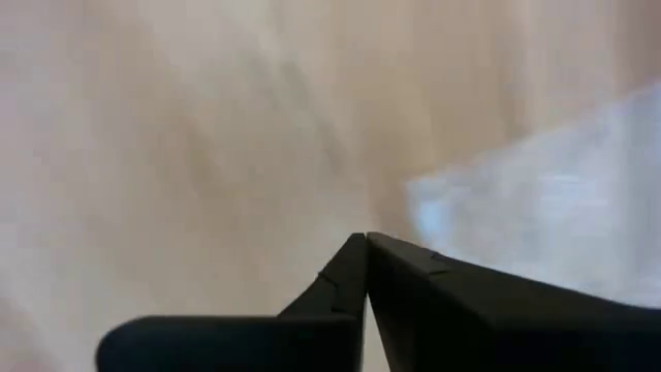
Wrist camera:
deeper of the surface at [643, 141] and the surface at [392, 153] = surface at [643, 141]
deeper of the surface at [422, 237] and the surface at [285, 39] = surface at [422, 237]
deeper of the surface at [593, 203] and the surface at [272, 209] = surface at [593, 203]
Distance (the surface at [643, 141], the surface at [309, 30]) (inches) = 7
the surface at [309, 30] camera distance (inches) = 5
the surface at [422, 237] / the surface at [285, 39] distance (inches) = 4
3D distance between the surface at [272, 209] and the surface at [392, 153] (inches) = 2
